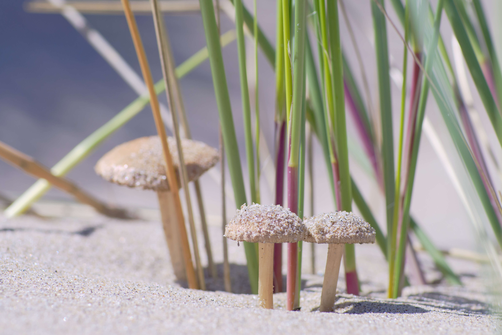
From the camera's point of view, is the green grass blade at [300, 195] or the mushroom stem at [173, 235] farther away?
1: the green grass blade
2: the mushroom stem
2
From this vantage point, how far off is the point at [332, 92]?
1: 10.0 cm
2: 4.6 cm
1
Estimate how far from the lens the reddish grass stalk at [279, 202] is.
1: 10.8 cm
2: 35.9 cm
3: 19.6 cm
1
